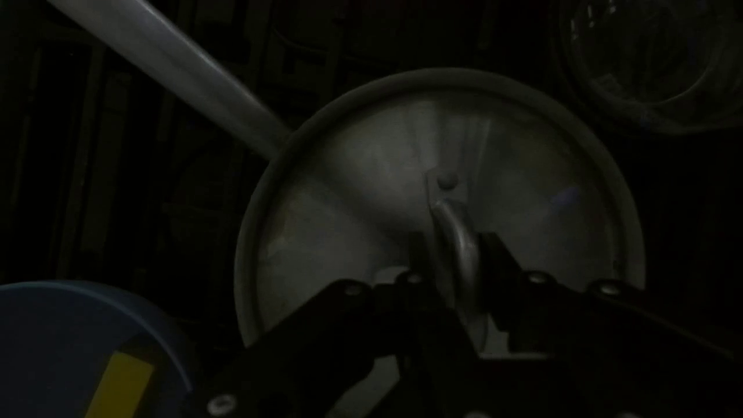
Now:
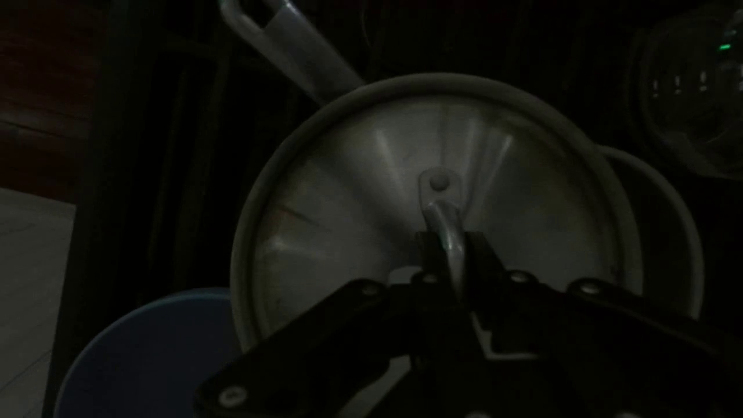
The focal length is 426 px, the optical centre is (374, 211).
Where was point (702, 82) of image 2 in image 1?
[611, 4]
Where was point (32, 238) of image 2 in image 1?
hidden
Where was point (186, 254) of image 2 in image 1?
[66, 252]
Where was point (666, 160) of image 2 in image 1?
[607, 116]
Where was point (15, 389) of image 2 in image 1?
out of view
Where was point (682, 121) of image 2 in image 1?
[604, 59]
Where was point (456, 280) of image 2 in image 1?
on the gripper
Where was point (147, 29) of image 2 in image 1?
[23, 23]
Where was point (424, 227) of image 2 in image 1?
moved
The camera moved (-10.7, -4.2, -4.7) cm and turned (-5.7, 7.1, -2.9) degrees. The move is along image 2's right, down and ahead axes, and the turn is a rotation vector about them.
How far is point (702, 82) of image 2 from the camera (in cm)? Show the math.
In image 1: (611, 4)
Lens distortion: small
Without the rotation = (611, 4) rotated by (5.7, -7.1, 2.9) degrees = (567, -25)
Shift in x = 567 − 702 = -135 px
Pixels from centre = 567 − 374 = 193 px
Depth = (focal length × move right − pixels from centre × move ahead) ÷ shift = (426 × (-10.7) − 193 × (-4.7)) ÷ (-135) = (-4558.2 − (-907.1)) ÷ (-135) = -3651.1 ÷ (-135) = 27.0 cm
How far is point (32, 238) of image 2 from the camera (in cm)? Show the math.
In image 1: hidden, so can't triangulate
Estimated depth ≈ 91.8 cm
